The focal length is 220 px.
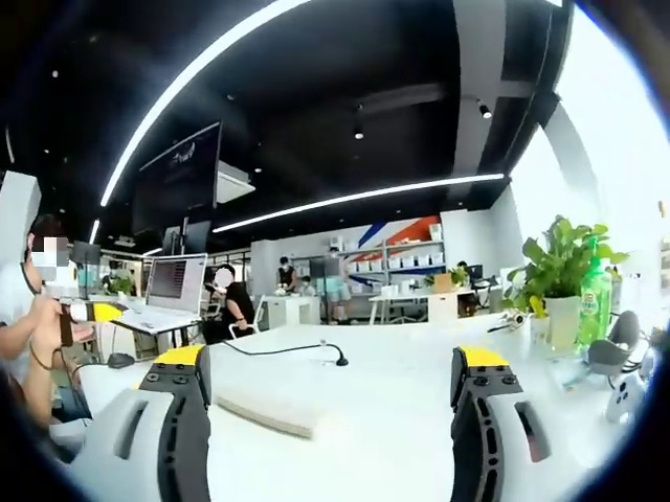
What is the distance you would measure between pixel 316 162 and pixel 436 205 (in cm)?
319.0

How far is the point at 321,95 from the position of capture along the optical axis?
2.073 meters

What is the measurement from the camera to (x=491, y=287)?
2.302 meters

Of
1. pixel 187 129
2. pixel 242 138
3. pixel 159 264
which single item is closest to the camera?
pixel 159 264

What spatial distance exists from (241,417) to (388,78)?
2.728m

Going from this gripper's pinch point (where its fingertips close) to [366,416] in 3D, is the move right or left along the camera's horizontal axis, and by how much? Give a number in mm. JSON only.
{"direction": "right", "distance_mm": 47}

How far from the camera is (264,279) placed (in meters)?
5.759

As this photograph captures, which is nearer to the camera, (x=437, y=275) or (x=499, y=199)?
(x=437, y=275)

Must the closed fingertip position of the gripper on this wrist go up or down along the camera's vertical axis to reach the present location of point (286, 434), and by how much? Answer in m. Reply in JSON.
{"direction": "down", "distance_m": 0.228}

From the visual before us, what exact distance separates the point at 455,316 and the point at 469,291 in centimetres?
36.8

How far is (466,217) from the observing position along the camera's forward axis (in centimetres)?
462.9

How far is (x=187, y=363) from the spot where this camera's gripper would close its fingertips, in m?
0.094

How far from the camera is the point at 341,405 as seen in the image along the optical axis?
344mm

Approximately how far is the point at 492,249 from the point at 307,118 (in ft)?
15.366

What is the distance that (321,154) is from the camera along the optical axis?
10.510 feet

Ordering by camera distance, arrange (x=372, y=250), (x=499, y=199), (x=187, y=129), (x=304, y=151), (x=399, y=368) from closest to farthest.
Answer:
(x=399, y=368) → (x=187, y=129) → (x=304, y=151) → (x=499, y=199) → (x=372, y=250)

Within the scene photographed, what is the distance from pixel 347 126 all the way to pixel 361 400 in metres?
2.994

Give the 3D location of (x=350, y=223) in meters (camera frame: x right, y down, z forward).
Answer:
(0.467, -0.730, 5.846)

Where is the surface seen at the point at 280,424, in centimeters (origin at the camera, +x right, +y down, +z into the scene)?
(-8.7, 28.8, 27.5)

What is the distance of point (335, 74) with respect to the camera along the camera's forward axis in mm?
1775

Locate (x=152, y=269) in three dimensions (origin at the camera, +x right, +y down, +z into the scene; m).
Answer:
(-0.819, 0.085, 0.754)

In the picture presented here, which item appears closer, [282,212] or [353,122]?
[353,122]

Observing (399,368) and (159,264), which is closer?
(399,368)

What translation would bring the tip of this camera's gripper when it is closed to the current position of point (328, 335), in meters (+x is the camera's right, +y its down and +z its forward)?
(-0.032, 0.337, 0.844)

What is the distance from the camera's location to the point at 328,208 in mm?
5199

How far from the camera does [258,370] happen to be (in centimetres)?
52.3

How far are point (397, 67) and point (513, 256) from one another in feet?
12.743
